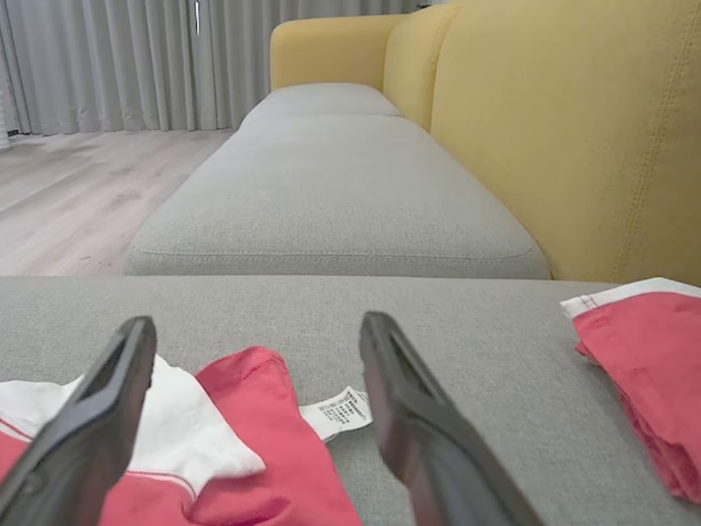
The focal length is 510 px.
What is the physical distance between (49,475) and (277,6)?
12.143 feet

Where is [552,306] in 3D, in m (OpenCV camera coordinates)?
(0.154, 0.035, 0.431)

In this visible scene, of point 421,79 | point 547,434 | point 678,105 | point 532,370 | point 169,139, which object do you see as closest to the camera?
point 547,434

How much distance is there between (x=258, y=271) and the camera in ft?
2.03

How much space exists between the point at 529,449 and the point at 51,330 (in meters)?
0.31

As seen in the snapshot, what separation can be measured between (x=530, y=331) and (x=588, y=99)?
39.0cm

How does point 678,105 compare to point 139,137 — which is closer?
point 678,105

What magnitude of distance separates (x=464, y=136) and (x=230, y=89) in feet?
8.89

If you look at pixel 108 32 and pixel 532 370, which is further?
pixel 108 32

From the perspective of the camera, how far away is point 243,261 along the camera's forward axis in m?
0.62

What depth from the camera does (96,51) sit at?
11.020ft

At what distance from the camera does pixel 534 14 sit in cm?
87.3

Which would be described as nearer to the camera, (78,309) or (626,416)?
(626,416)

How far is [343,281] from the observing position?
1.535 feet

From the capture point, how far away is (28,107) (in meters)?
3.44

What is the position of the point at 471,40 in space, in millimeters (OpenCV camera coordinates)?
(257, -485, 1208)

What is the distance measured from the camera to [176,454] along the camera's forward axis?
0.717 feet

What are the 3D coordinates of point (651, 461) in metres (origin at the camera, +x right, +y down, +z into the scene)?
(0.145, 0.097, 0.272)

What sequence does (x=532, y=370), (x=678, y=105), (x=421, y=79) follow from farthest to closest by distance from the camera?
(x=421, y=79)
(x=678, y=105)
(x=532, y=370)

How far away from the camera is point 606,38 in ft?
2.08

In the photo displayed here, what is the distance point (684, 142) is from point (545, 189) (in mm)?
202

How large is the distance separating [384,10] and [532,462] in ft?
11.65

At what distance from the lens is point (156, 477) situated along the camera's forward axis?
0.18 metres
